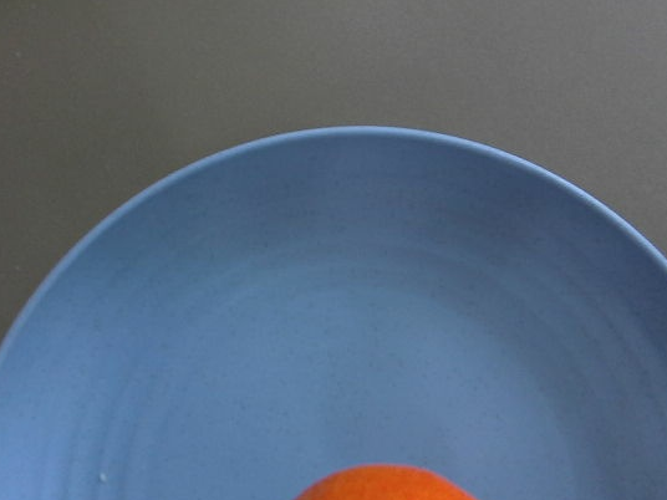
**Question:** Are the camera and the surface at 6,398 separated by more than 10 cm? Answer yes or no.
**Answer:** Yes

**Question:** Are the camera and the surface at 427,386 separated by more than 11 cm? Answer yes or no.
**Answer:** Yes

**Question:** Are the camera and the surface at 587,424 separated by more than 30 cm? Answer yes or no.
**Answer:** No

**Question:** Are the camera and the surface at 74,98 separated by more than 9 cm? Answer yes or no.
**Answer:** Yes

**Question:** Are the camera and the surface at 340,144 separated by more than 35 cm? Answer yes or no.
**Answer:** No

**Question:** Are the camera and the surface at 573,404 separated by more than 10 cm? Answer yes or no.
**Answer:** Yes

